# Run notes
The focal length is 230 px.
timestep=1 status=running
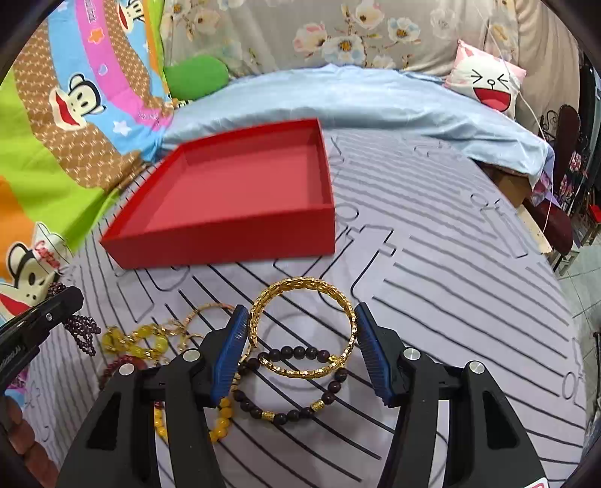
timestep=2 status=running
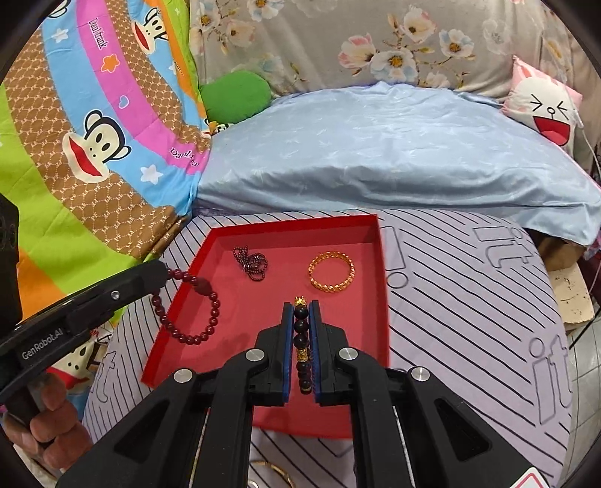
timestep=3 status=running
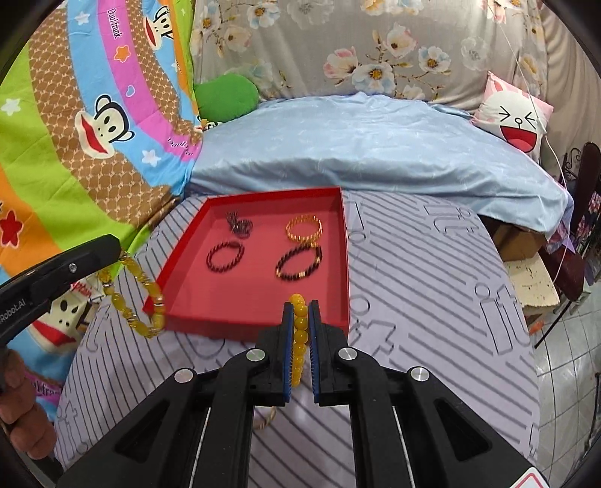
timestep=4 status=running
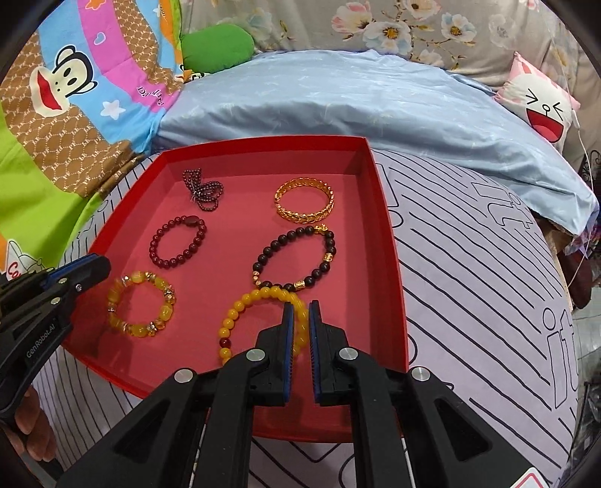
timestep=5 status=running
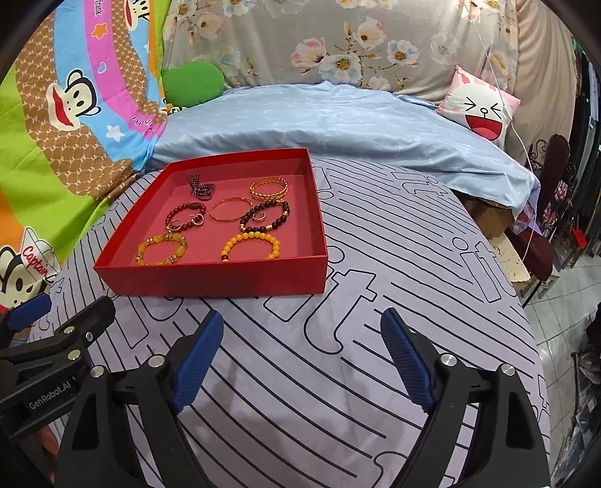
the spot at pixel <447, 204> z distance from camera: 32.5 centimetres.
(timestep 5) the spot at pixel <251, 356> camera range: 17.3 centimetres.
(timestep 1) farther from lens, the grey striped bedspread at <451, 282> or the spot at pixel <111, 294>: The spot at pixel <111, 294>.
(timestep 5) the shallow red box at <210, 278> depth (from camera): 18.4 centimetres.
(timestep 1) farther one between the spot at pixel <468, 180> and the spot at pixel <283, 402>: The spot at pixel <468, 180>.
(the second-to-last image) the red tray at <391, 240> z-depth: 12.6 centimetres.
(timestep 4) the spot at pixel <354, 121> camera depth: 32.7 centimetres.
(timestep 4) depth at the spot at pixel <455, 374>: 11.7 centimetres.
